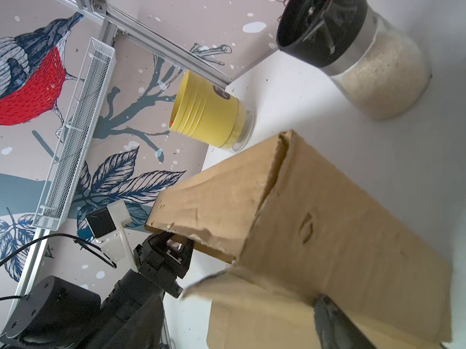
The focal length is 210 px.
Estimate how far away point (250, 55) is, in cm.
58.2
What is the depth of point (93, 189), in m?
0.64
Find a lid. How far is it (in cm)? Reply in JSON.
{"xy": [319, 25], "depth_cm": 13.7}
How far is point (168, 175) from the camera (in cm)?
72.8
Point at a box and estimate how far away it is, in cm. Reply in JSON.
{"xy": [271, 209], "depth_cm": 7.9}
